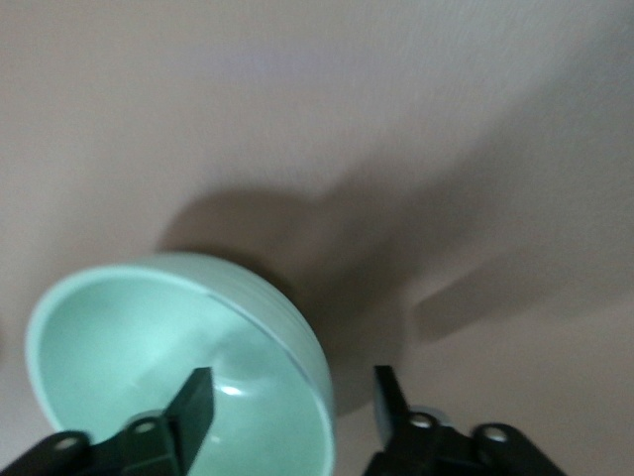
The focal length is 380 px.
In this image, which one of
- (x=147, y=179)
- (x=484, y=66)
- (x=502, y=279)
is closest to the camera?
(x=484, y=66)

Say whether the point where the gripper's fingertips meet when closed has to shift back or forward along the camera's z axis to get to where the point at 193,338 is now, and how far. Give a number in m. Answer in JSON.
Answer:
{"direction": "forward", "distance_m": 0.035}

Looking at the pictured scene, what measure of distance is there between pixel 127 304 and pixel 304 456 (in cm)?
10.8

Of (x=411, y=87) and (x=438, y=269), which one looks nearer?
(x=411, y=87)

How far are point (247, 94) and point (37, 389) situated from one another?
0.151 meters

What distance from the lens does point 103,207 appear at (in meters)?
0.195

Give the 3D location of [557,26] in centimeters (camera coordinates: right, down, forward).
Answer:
(7.8, -7.0, 12.5)

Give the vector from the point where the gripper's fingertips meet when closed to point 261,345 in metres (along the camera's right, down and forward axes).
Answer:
(-0.019, -0.006, 0.030)

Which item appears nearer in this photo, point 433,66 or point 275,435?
point 433,66

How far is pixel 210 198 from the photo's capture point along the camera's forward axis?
179 mm

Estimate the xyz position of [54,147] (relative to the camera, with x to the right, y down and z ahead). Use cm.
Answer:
(-13.2, -4.6, 18.9)

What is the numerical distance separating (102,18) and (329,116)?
105mm

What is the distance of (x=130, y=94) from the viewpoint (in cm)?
16.9

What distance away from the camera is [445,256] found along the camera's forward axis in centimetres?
16.2

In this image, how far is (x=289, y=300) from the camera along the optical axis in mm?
189

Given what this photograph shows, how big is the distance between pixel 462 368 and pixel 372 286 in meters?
0.059

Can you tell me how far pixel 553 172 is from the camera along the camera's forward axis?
0.141 metres

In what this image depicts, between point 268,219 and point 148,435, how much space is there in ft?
0.320

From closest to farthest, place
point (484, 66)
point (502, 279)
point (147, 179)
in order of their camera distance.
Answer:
point (484, 66), point (502, 279), point (147, 179)

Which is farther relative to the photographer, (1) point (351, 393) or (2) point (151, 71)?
(1) point (351, 393)

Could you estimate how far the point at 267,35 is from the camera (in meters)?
0.147

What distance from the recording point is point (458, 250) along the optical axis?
16.0 cm

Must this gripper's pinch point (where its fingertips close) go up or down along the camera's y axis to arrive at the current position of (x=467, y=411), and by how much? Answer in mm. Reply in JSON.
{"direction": "down", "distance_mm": 25}

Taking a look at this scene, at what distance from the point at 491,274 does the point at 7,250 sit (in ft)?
0.863

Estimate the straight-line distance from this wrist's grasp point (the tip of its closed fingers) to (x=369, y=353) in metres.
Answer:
0.044

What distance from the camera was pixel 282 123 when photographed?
0.158 m

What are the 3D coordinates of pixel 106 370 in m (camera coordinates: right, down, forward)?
(-0.101, 0.062, 0.181)
